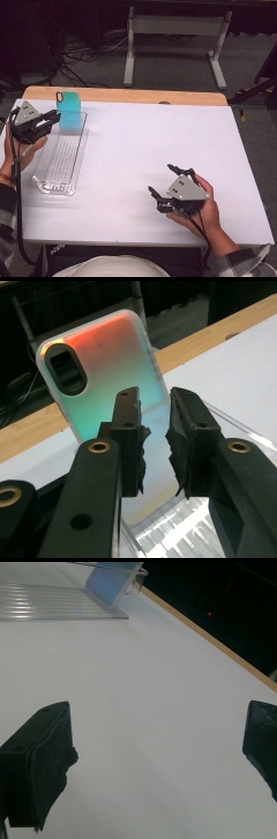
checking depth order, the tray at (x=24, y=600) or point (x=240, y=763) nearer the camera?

Point (x=240, y=763)

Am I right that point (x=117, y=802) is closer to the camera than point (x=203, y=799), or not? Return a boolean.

True

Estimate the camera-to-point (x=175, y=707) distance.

About 27.2 cm

